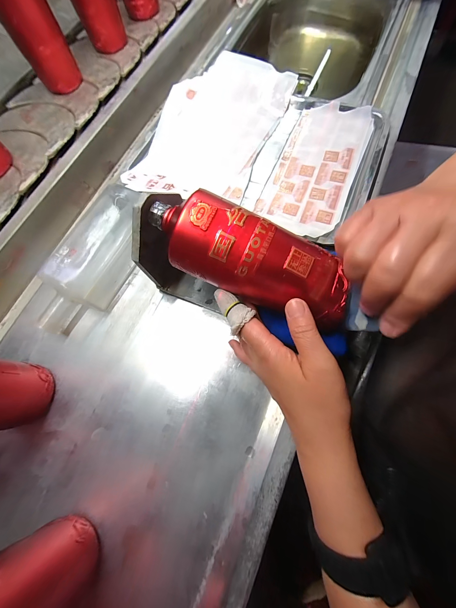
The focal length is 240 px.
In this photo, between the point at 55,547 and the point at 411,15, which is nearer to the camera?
the point at 55,547

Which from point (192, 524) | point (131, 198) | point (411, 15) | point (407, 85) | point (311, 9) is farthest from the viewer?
point (311, 9)

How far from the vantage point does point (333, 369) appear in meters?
0.179

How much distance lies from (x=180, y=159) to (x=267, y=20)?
55.2 cm

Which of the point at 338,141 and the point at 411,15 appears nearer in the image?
the point at 338,141

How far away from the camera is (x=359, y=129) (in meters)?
0.397

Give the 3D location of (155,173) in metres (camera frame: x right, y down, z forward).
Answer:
(-0.123, -0.221, 0.403)

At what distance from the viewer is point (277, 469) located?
25.7cm

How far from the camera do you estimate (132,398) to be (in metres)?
0.302

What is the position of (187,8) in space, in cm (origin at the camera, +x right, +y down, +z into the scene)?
(-8.9, -64.7, 52.1)

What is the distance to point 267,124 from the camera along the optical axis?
1.385 feet

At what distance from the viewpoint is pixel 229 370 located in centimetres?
29.9

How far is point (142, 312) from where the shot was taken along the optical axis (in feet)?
1.110

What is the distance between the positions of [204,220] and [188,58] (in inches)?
23.06

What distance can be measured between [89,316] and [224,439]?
9.77 inches

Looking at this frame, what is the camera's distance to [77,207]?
433 millimetres

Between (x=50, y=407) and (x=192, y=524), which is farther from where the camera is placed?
(x=50, y=407)

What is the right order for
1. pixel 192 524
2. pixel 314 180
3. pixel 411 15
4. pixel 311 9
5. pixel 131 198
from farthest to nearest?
1. pixel 311 9
2. pixel 411 15
3. pixel 314 180
4. pixel 131 198
5. pixel 192 524

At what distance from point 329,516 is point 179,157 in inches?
19.68

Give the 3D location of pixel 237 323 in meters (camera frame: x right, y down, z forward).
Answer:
(0.008, 0.018, 0.219)

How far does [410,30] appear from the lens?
48.6 centimetres

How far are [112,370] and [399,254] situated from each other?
33.2 cm

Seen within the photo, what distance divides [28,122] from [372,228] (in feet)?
2.060
